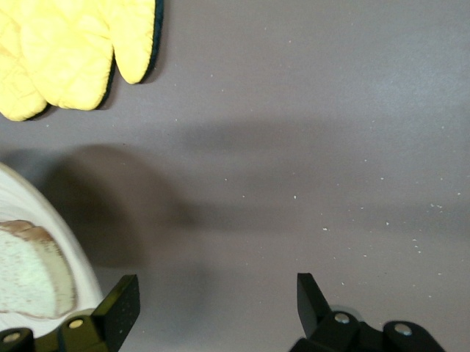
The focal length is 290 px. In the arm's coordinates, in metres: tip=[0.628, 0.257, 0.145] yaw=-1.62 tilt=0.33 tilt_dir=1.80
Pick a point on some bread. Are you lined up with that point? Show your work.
Bread: at (37, 279)
Spot straight below the gripper: (268, 205)
Error right in the picture ≈ -0.196 m
Error up in the picture ≈ -0.053 m
Picture right, in the arm's axes = (cos(yaw), sin(yaw)) = (cos(-1.62), sin(-1.62)) = (-0.049, -0.999)
Picture up, in the arm's axes = (-sin(yaw), cos(yaw)) = (0.999, -0.049)
Move = error right × picture right + error up × picture up = -0.196 × (-0.049, -0.999) + (-0.053) × (0.999, -0.049) = (-0.043, 0.198) m
New position = tip + move = (0.628, 0.257) + (-0.043, 0.198) = (0.585, 0.455) m
Length of the move = √((-0.043)² + 0.198²) = 0.203 m
Lined up (within 0.02 m)? 0.203 ≥ 0.02, so no
